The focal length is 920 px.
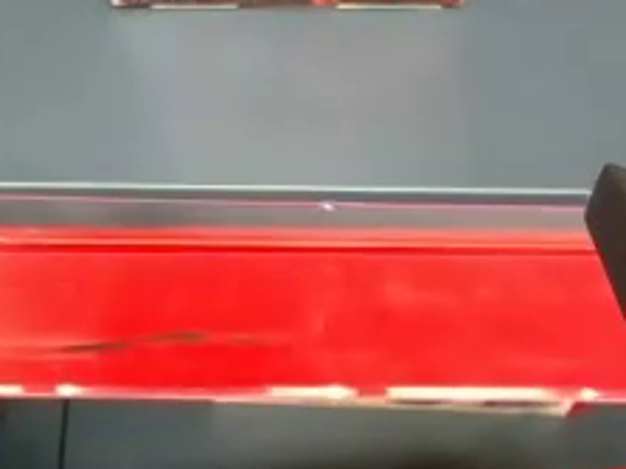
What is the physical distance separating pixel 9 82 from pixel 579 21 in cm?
14.5

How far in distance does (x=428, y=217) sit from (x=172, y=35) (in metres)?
0.080

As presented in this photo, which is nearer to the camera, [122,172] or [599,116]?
[122,172]

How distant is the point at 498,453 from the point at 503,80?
444 millimetres

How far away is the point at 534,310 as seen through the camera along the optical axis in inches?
8.28

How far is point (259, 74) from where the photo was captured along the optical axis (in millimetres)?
222

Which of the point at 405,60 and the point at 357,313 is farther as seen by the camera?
the point at 405,60

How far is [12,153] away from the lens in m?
0.198

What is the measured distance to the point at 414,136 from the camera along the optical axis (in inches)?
8.45

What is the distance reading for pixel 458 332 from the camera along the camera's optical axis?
210mm

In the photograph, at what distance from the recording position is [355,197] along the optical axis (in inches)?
7.93

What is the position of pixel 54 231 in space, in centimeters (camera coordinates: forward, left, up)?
(19.1, 5.5, 0.1)

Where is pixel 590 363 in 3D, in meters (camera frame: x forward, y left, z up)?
(0.218, -0.061, -0.029)

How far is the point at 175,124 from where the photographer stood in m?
0.209

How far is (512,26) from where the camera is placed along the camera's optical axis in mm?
243

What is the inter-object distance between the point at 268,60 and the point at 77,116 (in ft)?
0.162

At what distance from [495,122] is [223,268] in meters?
0.074

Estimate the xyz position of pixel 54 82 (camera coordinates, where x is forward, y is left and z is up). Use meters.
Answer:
(0.214, 0.062, 0.036)

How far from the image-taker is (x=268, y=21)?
0.235 metres

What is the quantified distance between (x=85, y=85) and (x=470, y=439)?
47.9cm
